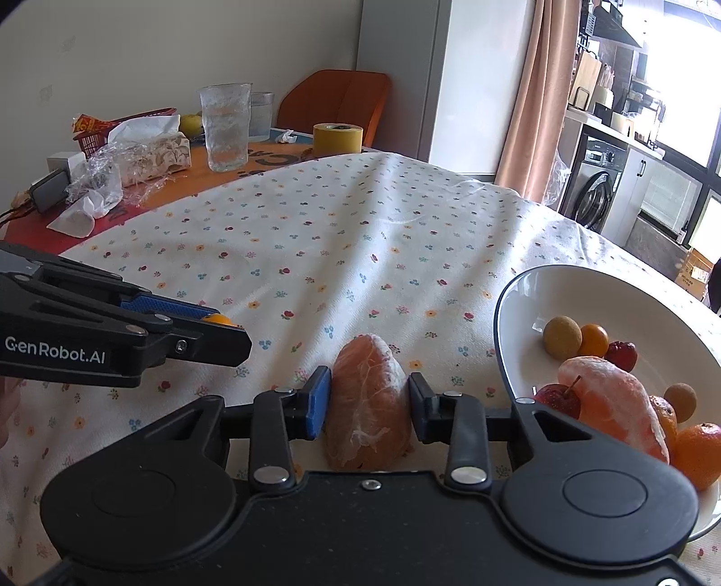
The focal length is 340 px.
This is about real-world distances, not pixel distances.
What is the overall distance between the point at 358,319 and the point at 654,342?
22.8 cm

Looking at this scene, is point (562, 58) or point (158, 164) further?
point (562, 58)

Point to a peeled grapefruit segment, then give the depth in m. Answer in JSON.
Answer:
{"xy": [367, 401], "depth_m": 0.119}

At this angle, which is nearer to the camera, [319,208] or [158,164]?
[319,208]

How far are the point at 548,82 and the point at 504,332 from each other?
1.202 metres

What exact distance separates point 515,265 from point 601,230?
2.013m

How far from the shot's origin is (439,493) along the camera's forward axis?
0.171 ft

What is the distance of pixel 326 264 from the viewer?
25.4cm

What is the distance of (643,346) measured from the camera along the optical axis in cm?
19.0

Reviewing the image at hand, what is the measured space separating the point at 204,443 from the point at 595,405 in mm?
156

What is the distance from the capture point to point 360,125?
3.192 feet

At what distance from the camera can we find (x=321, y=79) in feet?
3.576

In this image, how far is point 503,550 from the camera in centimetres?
3.7

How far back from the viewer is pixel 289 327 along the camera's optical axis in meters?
0.199

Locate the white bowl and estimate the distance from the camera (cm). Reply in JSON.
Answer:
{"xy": [631, 298], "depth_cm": 20.7}

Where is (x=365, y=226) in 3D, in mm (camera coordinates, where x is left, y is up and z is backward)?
(4, 62, -287)

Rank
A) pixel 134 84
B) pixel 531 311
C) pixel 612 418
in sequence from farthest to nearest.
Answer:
pixel 134 84 → pixel 531 311 → pixel 612 418

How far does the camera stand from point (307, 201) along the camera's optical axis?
345mm

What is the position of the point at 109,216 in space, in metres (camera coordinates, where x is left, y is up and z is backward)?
(0.307, 0.096, -0.299)
